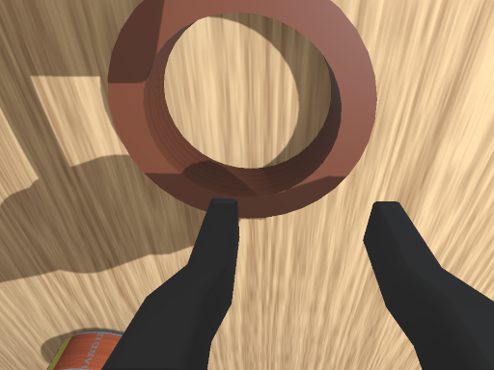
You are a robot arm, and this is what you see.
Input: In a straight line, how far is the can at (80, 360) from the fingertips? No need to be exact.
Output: Approximately 22 centimetres.
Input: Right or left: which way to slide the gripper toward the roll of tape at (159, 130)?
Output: Left.
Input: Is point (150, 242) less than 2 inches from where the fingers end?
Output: No.
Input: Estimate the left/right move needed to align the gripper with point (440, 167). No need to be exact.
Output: Right 8 centimetres.
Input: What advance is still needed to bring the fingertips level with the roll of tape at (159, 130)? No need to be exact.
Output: Approximately 3 centimetres.
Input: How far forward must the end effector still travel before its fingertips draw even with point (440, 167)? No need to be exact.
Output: Approximately 5 centimetres.
